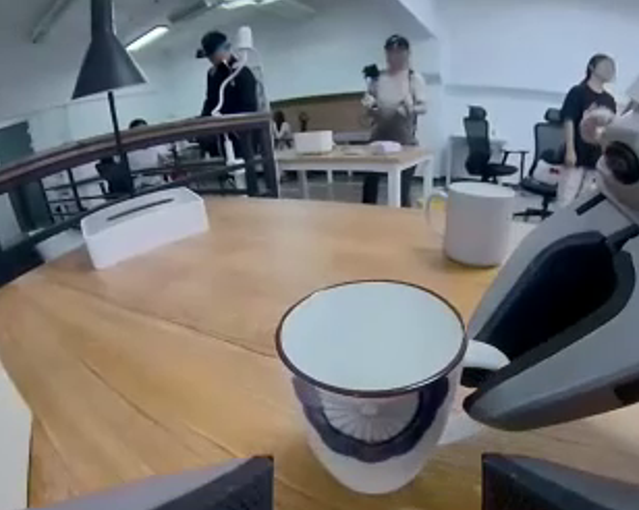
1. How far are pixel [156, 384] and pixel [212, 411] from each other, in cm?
~6.4 cm
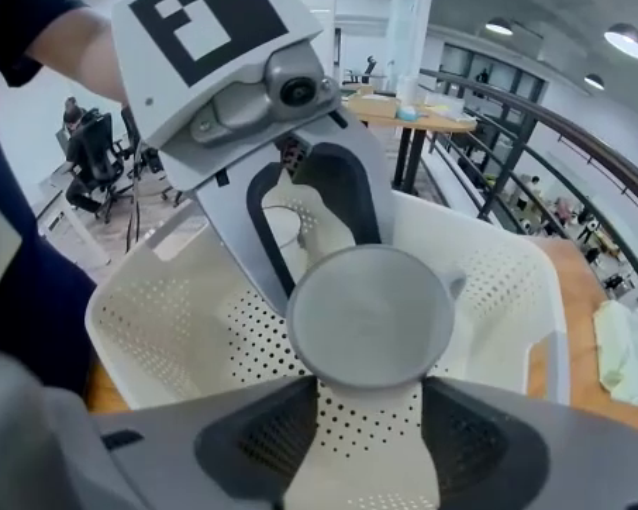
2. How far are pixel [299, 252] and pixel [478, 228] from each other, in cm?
~19.7 cm
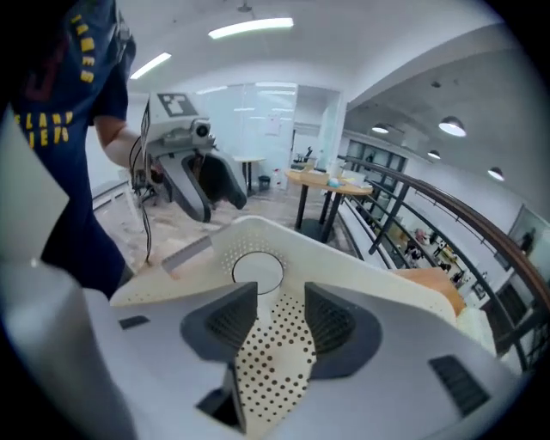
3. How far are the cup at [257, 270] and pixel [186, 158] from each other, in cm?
~19.4 cm
